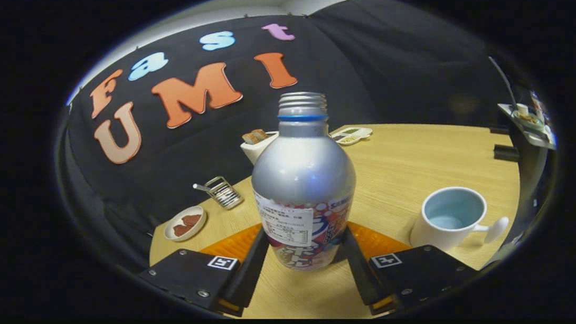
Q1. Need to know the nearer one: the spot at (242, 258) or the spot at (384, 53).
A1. spot at (242, 258)

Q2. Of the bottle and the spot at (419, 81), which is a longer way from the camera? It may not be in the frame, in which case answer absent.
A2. spot at (419, 81)

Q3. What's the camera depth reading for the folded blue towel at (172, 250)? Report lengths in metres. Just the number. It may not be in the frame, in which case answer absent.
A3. absent

